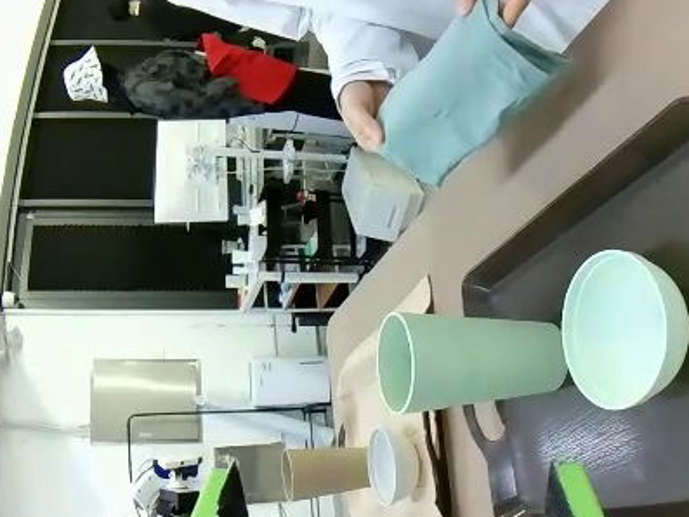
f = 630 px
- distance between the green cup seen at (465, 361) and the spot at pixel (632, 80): 0.3 meters.
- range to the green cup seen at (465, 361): 0.5 meters.
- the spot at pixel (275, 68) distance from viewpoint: 2.6 meters.
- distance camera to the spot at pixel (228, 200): 3.6 meters.
